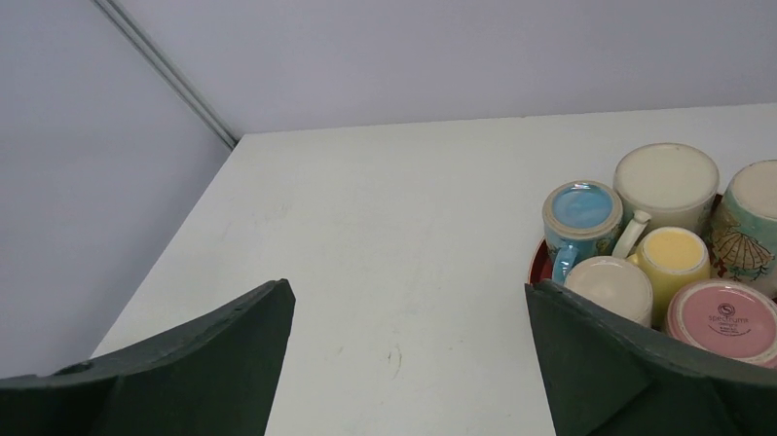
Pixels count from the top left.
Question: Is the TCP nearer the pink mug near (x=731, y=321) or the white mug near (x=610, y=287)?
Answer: white mug

